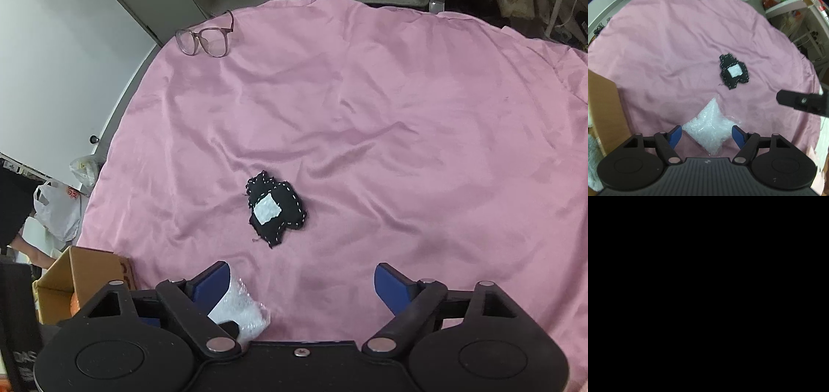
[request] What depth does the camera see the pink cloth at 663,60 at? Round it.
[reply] 18 centimetres or so.
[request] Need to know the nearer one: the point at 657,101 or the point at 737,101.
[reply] The point at 657,101 sits closer.
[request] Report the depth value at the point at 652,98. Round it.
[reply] Depth: 17 centimetres.
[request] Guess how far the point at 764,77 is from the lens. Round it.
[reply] Around 24 centimetres.
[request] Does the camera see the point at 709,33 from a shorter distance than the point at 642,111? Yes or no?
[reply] no
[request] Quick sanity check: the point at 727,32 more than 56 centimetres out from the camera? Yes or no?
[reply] no
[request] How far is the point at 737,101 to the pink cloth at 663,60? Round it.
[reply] Looks like 16 centimetres.
